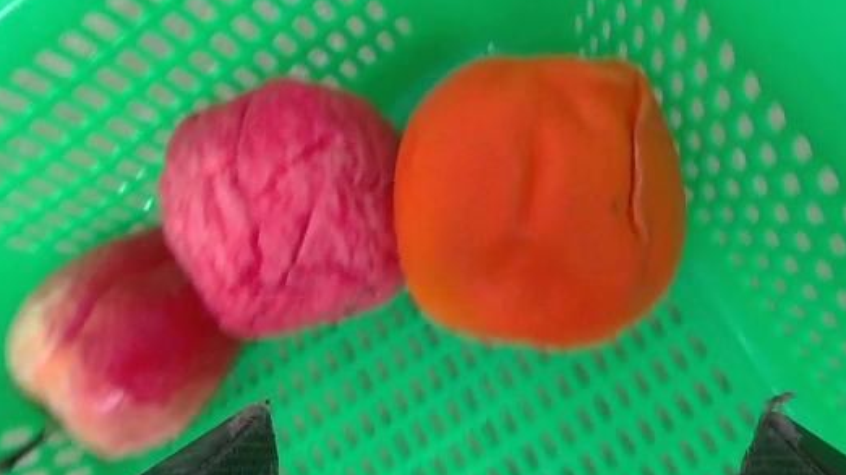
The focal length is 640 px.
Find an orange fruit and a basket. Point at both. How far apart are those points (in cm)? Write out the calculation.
Orange fruit: pixel (537, 198), depth ≈ 13.3 cm
Basket: pixel (837, 169), depth ≈ 11.4 cm
Gap in the image plane ≈ 5.3 cm
Depth gap = 13.3 - 11.4 = 1.9 cm
Straight-line distance = √(gap in the image plane² + depth gap²) = √(5.3² + 1.9²) = 5.6 cm
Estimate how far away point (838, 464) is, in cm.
7.6
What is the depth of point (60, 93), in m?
0.156
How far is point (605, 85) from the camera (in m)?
0.138
